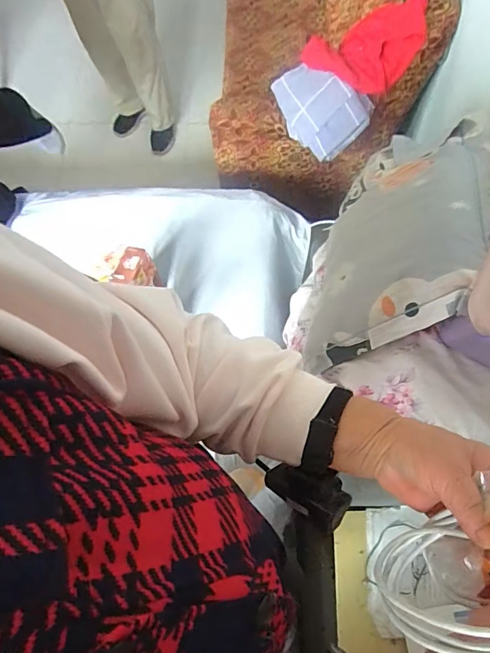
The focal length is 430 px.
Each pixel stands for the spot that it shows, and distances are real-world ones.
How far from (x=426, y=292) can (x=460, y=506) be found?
0.476 m

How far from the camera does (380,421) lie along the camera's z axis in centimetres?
28.9

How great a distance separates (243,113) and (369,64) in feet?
1.213

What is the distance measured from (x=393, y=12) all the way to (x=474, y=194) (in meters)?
0.878

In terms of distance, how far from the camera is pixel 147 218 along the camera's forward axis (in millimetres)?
1378

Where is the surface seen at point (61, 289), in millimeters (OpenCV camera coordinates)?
(-72, -11, 193)

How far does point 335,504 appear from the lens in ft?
0.976

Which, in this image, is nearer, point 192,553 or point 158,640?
point 158,640

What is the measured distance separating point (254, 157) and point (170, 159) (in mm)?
607

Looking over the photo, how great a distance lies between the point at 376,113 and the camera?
1.363 m

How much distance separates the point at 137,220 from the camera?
1.383m

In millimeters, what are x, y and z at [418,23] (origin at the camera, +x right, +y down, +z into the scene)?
(465, -748, 1247)

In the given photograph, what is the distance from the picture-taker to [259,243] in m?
1.340

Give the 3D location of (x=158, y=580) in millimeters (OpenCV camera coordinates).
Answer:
(-39, 117, 182)

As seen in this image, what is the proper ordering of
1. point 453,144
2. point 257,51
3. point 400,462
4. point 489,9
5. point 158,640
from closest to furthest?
point 158,640 < point 400,462 < point 453,144 < point 489,9 < point 257,51

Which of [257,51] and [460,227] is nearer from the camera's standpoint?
[460,227]

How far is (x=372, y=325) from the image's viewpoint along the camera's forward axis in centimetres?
72.6

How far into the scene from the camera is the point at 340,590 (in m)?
0.689

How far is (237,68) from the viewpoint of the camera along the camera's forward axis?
1.733m

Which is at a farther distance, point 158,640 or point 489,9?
point 489,9

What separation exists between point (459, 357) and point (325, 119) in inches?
35.50

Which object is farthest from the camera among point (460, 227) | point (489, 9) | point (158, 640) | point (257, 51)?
point (257, 51)

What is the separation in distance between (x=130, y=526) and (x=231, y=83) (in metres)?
1.760
